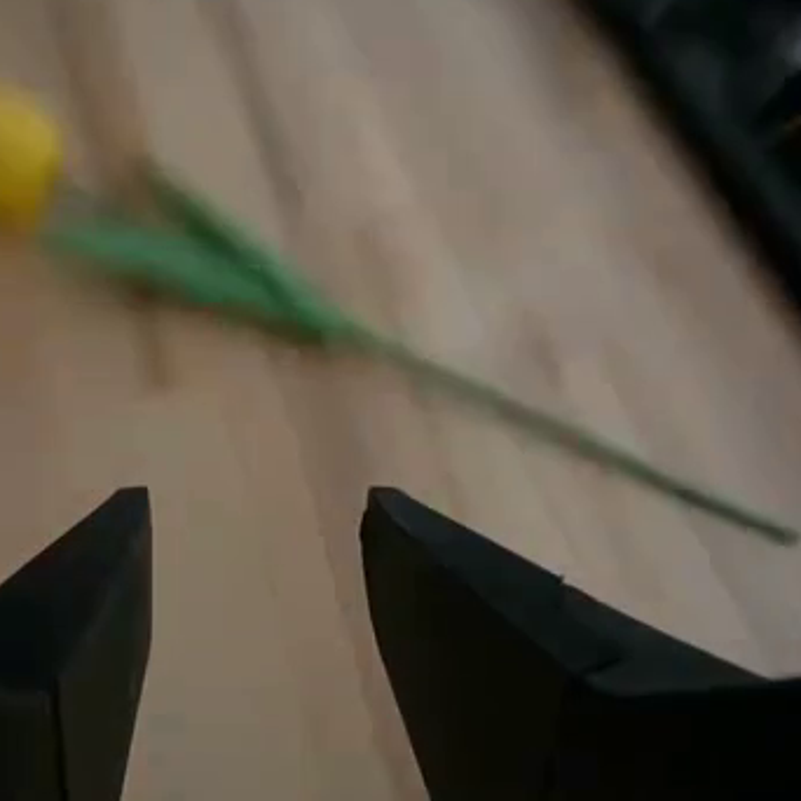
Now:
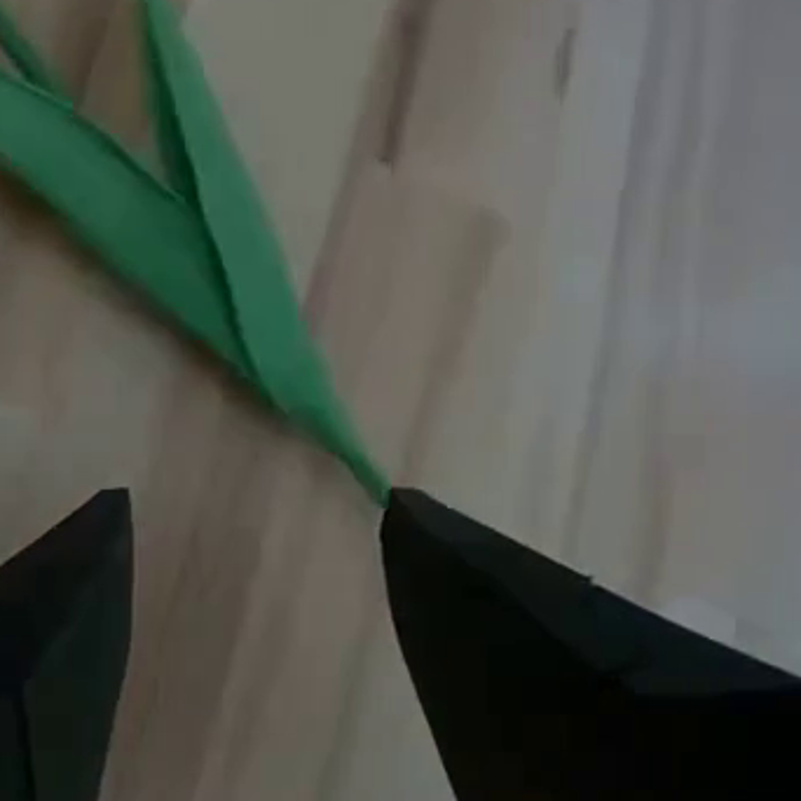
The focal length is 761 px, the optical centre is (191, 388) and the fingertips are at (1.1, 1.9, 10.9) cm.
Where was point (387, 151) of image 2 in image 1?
[292, 195]
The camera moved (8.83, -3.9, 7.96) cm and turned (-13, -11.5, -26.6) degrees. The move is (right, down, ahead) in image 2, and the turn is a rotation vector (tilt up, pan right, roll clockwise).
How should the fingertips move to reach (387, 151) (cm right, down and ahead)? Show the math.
Same point in image 1: (292, 195)
Lens distortion: small
Without the rotation = (292, 195) rotated by (13, 11.5, 26.6) degrees = (597, 100)
Disparity in x = 597 - 387 = 210 px
Pixels from centre = 597 - 191 = 406 px
Depth = (focal length * move right - pixels from centre * move ahead) / disparity = (761 * 8.83 - 406 * 7.96) / 210 = (6719.63 - 3231.76) / 210 = 3487.87 / 210 = 16.6 cm
Right of the camera = (x - centre x) * depth / focal length = (387 - 191) * 16.6 / 761 = 4.3 cm
Down from the camera = (y - centre y) * depth / focal length = (151 - 388) * 16.6 / 761 = -5.2 cm
From the fingertips = (right, down, depth) - fingertips = (4.3, -5.2, 16.6) - (1.1, 1.9, 10.9) = (3.2, -7.1, 5.7) cm
Between the fingers? no
